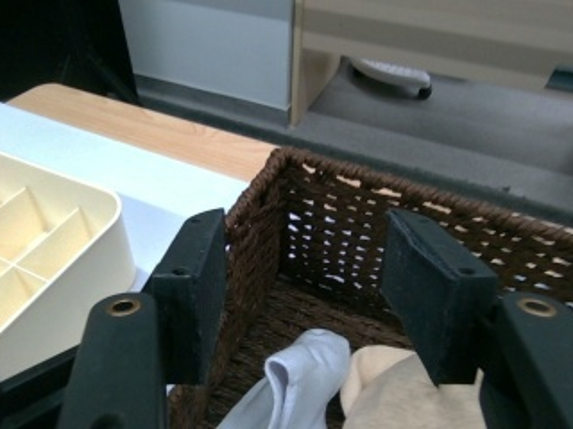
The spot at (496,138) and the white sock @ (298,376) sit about 163.0 centimeters from each other.
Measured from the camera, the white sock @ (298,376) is 18.8 centimeters away.
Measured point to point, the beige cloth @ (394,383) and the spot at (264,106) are 144.3 centimeters apart.
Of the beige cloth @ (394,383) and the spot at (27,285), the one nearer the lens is the beige cloth @ (394,383).
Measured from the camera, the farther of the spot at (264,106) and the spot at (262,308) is the spot at (264,106).
